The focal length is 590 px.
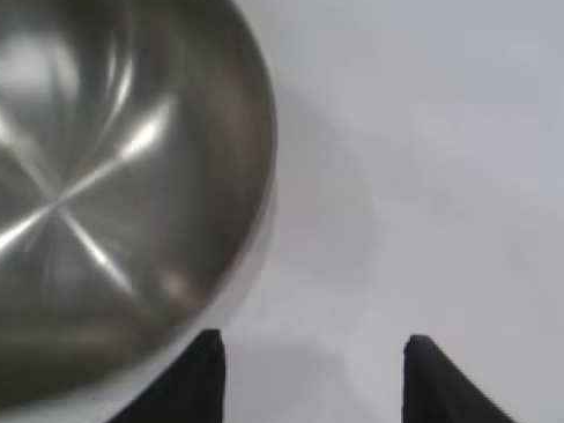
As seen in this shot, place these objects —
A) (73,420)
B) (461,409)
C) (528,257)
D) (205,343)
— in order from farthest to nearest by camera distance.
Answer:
1. (528,257)
2. (73,420)
3. (205,343)
4. (461,409)

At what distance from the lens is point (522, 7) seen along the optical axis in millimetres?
353

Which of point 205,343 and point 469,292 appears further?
point 469,292

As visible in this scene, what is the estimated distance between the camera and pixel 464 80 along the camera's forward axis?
0.33 m

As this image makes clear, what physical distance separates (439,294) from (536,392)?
62 millimetres

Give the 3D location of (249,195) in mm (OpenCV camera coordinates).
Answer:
(-16, -8, 296)

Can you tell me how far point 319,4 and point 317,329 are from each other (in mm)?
182

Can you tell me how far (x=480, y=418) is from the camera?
3.43 inches

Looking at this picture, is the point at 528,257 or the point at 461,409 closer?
the point at 461,409

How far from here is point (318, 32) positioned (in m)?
0.33

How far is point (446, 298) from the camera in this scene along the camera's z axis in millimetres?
282

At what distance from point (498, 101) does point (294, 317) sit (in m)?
0.17

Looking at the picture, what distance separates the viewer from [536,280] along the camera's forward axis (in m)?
0.29

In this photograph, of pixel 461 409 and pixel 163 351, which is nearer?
pixel 461 409

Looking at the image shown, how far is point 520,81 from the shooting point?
1.077 feet

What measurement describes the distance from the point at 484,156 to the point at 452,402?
0.24m

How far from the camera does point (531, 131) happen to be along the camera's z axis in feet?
1.04

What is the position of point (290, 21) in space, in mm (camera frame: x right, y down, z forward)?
(5, -105, 329)

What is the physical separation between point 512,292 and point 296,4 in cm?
19.4

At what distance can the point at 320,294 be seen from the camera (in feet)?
0.91

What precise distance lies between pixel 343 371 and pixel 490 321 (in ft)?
0.25

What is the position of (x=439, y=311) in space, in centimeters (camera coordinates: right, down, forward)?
(7.6, 4.8, 28.0)

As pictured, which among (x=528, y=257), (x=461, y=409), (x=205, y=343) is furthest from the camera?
(x=528, y=257)
